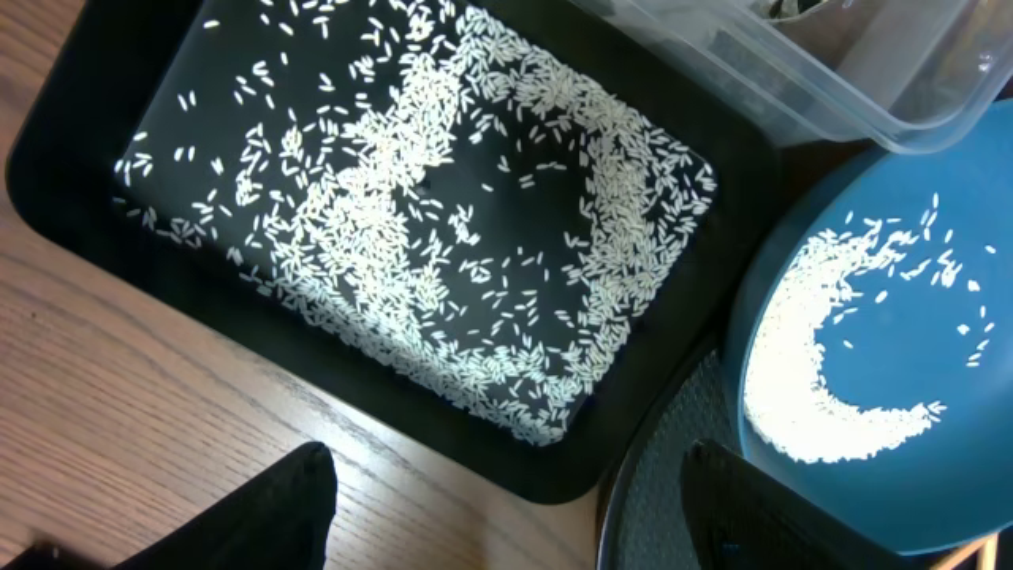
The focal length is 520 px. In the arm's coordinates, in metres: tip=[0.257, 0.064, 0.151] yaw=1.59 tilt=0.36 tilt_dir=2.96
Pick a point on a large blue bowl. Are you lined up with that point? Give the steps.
Large blue bowl: pixel (923, 497)
Spot straight below the gripper: (484, 319)
Error right in the image ≈ 0.232 m
Error up in the image ≈ -0.093 m
Image right, in the arm's axes = (cos(yaw), sin(yaw)) = (cos(1.59), sin(1.59)) = (-0.019, 1.000)
Image up, in the arm's axes = (-sin(yaw), cos(yaw)) = (-1.000, -0.019)
Move = error right · image right + error up · image up = 0.232 · (-0.019, 1.000) + (-0.093) · (-1.000, -0.019) = (0.089, 0.234) m
New position = tip + move = (0.257, 0.064) + (0.089, 0.234) = (0.346, 0.298) m
Length of the move = √(0.089² + 0.234²) = 0.250 m
Lined up (within 0.02 m)? 0.250 ≥ 0.02, so no
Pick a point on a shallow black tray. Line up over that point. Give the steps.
Shallow black tray: pixel (124, 40)
Spot straight below the gripper: (484, 319)
Error right in the image ≈ -0.151 m
Error up in the image ≈ 0.120 m
Image right, in the arm's axes = (cos(yaw), sin(yaw)) = (cos(1.59), sin(1.59)) = (-0.019, 1.000)
Image up, in the arm's axes = (-sin(yaw), cos(yaw)) = (-1.000, -0.019)
Move = error right · image right + error up · image up = -0.151 · (-0.019, 1.000) + 0.120 · (-1.000, -0.019) = (-0.117, -0.153) m
New position = tip + move = (0.257, 0.064) + (-0.117, -0.153) = (0.140, -0.089) m
Length of the move = √((-0.117)² + (-0.153)²) = 0.193 m
Lined up before the move (within 0.02 m)? 0.193 ≥ 0.02, so no
